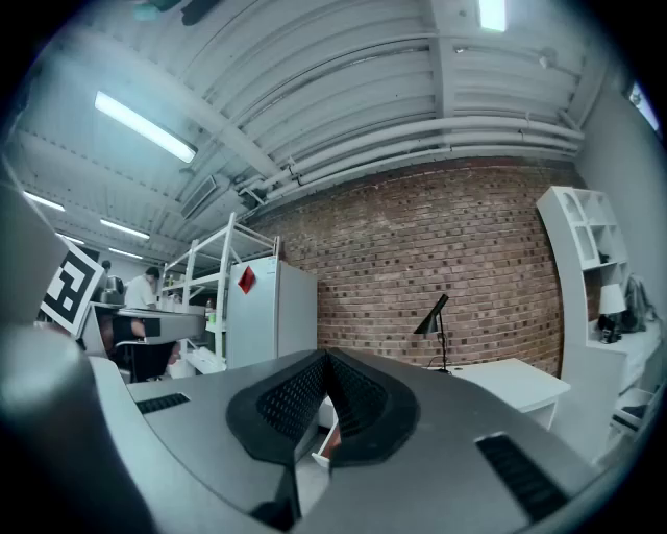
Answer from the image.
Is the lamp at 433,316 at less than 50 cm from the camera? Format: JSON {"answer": false}
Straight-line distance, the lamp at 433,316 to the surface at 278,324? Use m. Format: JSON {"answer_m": 0.915}
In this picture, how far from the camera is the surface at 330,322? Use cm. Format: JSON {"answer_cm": 128.2}
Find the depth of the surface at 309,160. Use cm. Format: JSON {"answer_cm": 123.6}
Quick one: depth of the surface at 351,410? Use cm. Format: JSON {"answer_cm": 7.4}
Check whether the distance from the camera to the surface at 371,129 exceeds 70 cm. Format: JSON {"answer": true}
